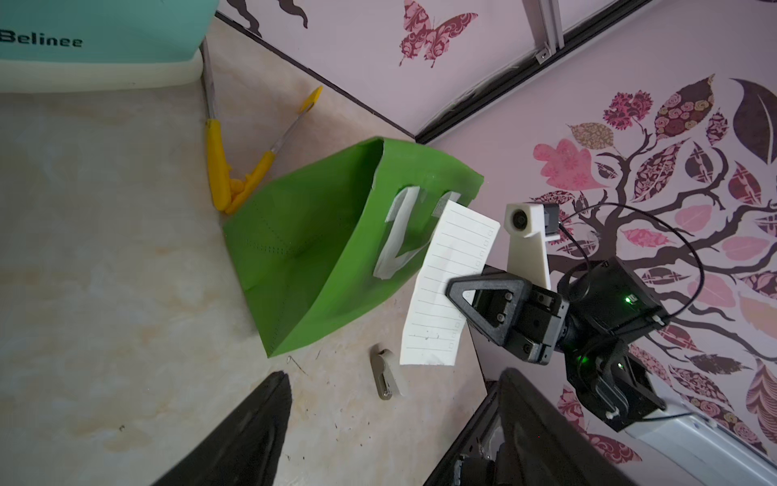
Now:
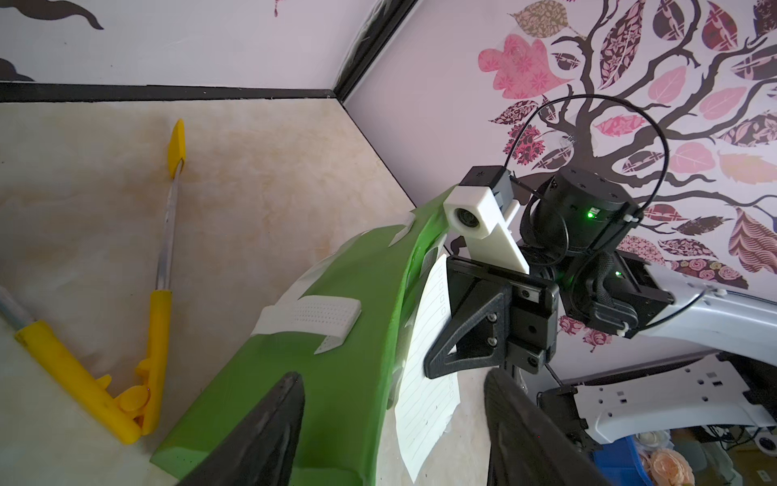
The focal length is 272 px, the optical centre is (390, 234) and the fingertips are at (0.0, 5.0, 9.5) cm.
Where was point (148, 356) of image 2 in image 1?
[251, 174]
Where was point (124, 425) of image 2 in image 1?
[226, 194]
